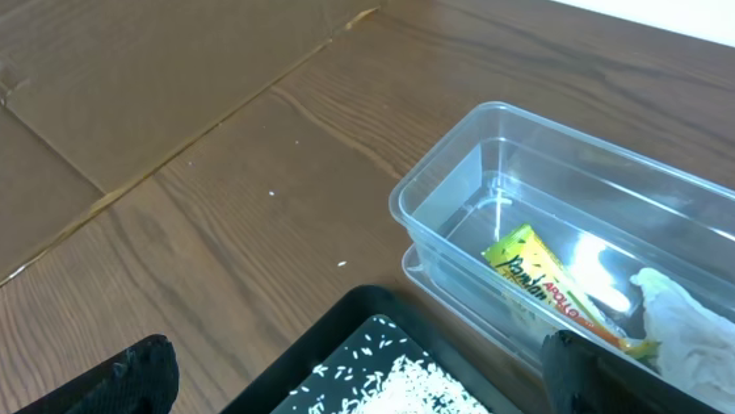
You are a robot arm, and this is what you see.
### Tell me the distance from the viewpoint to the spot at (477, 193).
16 inches from the camera.

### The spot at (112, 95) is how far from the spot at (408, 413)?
Best guess: 18 inches.

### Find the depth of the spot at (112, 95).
I'd say 19 inches.

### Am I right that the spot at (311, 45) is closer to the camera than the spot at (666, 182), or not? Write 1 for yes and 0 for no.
0

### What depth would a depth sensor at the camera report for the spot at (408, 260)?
About 15 inches.

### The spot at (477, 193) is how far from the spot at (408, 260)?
About 4 inches.

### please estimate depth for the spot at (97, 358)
16 inches.

